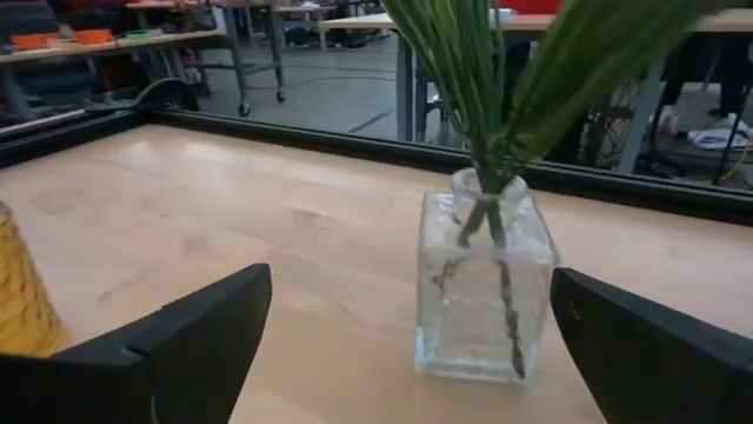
[request] What is the projected distance from the fingertips to the yellow vase near (30, 323) along the approach direction? Roughly is fine.
[reply] approx. 55 millimeters
[request] Across and up/down, how far is the yellow vase near (30, 323) from where the TCP is pointing? Roughly is fine.
[reply] left 178 millimeters / down 57 millimeters
